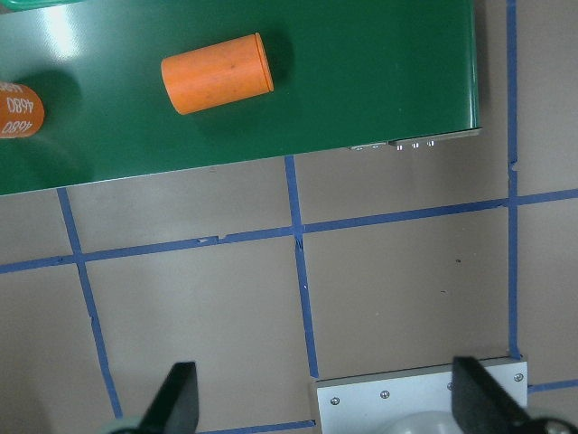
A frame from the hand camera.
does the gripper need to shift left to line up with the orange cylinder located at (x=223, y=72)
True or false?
true
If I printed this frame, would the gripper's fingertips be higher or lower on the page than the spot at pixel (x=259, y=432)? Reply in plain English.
In the frame, the gripper's fingertips appear higher than the spot at pixel (x=259, y=432).
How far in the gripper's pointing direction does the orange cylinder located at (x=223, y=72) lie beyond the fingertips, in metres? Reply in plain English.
About 0.189 m, forward only.
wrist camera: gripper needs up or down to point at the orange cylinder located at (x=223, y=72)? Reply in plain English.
Move up in the image.
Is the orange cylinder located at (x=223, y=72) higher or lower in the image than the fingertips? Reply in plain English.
The orange cylinder located at (x=223, y=72) is higher in the image.
